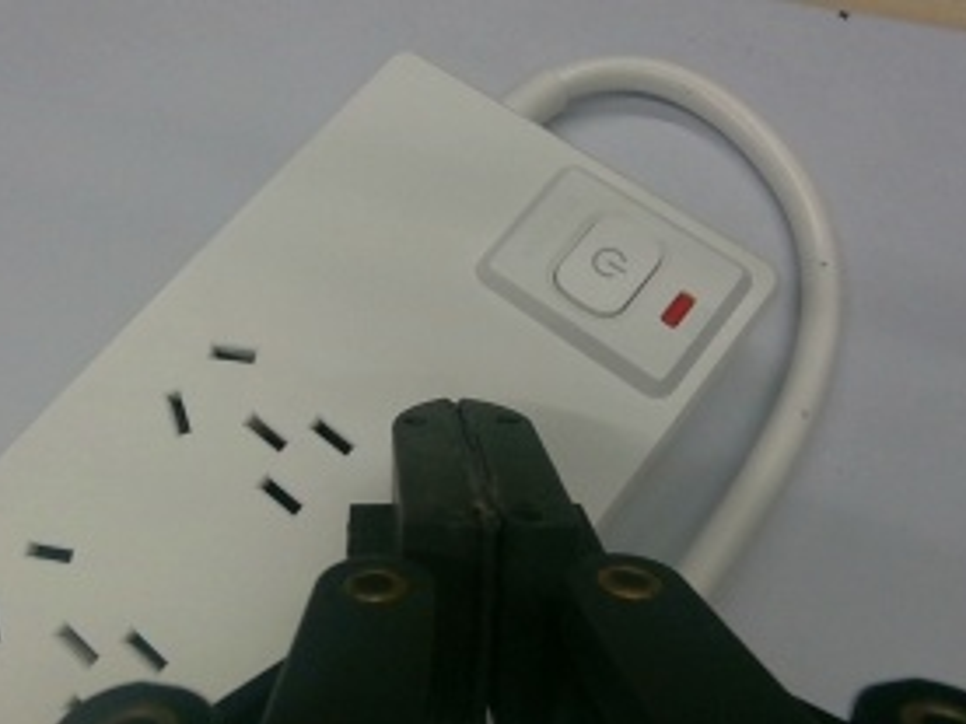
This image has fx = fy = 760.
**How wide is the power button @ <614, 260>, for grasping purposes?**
Maybe 1.2 centimetres.

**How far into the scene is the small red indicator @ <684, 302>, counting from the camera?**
Its depth is about 12.3 centimetres.

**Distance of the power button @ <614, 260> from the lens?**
12.6 centimetres.

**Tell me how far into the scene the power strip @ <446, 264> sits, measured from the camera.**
13.2 centimetres from the camera.

